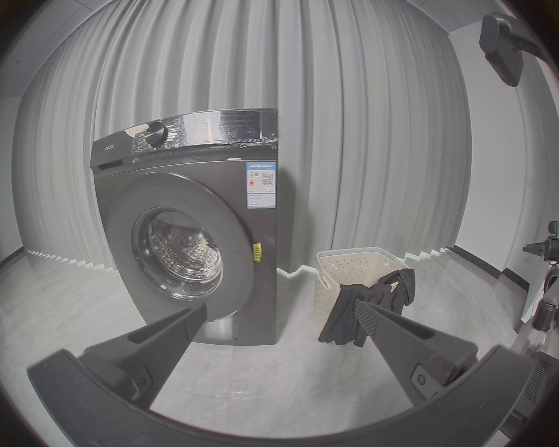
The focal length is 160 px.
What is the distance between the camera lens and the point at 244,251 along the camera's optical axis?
1.197ft

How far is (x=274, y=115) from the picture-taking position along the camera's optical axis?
0.317 metres

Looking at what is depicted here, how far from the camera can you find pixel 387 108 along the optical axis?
78.6 centimetres

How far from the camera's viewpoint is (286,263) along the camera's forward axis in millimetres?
1061

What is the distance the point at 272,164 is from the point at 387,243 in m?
1.206

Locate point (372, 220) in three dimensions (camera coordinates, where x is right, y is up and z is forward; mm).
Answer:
(666, 24, 1041)

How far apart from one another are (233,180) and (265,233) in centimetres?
15.3

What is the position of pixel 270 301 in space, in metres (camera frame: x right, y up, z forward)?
(-0.029, -0.251, 0.478)

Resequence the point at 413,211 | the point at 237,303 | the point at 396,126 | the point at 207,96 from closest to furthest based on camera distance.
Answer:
the point at 237,303
the point at 207,96
the point at 396,126
the point at 413,211

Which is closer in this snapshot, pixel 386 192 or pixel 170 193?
pixel 170 193

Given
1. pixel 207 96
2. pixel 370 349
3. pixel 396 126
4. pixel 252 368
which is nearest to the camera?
pixel 252 368

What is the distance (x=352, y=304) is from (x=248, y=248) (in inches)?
15.04

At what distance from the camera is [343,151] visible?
92.5cm

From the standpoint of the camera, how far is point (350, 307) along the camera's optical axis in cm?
45.2

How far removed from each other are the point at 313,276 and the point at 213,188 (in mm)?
938

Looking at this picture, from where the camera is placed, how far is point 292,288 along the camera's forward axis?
95.8 cm

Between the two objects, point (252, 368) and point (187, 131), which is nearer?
point (187, 131)

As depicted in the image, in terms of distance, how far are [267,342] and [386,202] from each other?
46.97 inches

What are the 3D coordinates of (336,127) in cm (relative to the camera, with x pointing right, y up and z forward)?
(33.0, 56.2, 80.9)

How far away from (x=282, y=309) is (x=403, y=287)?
1.942ft

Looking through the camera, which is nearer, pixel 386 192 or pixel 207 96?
pixel 207 96

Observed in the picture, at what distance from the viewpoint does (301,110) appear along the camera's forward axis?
29.70 inches

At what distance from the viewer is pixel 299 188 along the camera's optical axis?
0.899 metres
